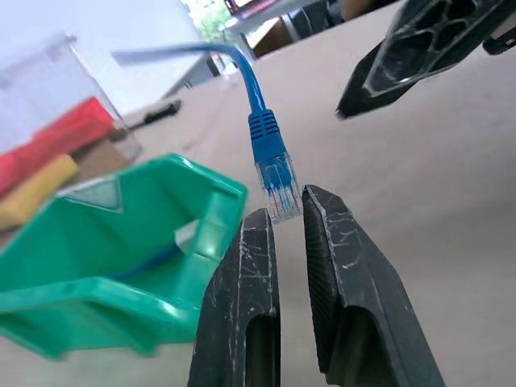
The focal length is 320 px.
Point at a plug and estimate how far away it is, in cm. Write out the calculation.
Position in the image: (272, 163)
Edge pixels: (257, 170), (290, 160)
Span in the image = sqrt((290 - 257)^2 + (170 - 160)^2) = 34 px
Actual span: about 1.2 cm
Distance = focal length * actual span / span in the image = 320 * 1.2 / 34 = 11.3 cm
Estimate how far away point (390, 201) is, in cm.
20.0
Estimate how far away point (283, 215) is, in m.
0.101
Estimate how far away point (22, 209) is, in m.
0.337
